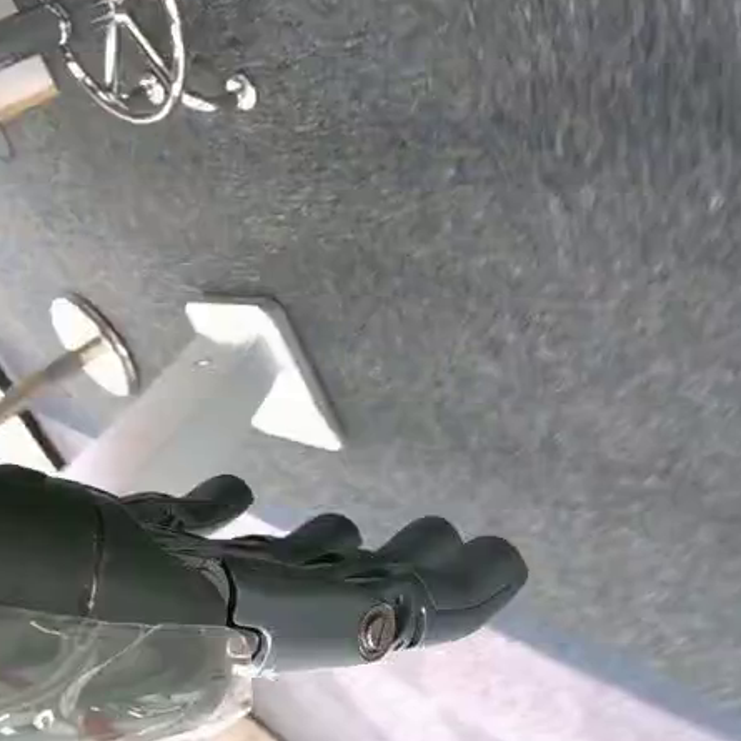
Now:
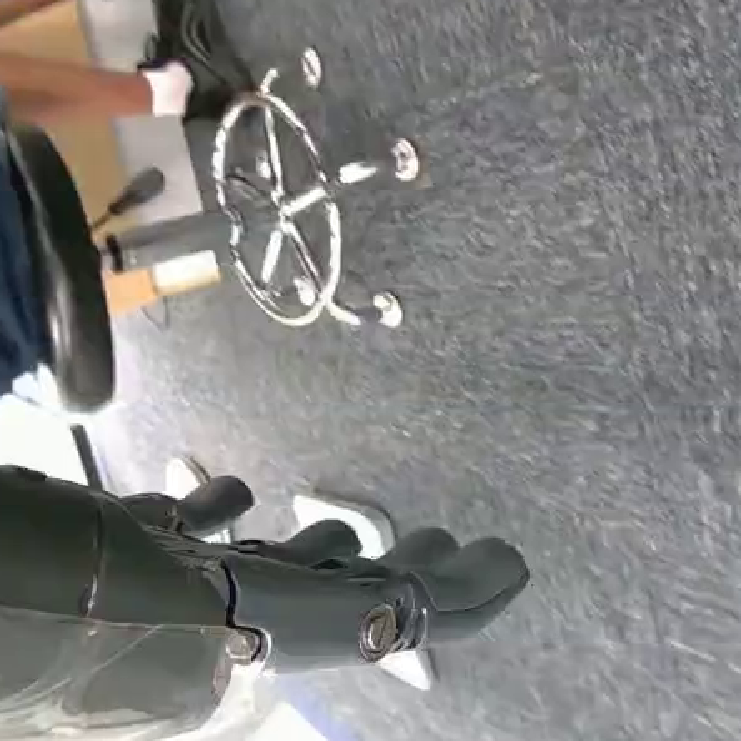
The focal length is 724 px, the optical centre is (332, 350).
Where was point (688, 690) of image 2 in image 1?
[556, 388]
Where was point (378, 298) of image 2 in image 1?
[230, 82]
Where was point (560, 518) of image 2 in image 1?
[435, 265]
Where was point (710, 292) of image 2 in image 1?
[543, 16]
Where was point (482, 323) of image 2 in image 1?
[337, 89]
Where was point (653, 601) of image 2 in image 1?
[521, 321]
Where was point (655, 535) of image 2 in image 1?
[517, 260]
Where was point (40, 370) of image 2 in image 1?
out of view
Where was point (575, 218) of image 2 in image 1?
out of view
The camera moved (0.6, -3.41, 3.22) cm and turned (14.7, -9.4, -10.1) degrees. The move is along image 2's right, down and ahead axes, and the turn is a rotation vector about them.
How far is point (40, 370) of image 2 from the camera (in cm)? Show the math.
In image 1: out of view, so can't triangulate
Depth by eye ~ 78.9 cm
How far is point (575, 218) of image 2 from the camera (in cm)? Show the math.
In image 1: out of view, so can't triangulate
Depth by eye ~ 65.6 cm
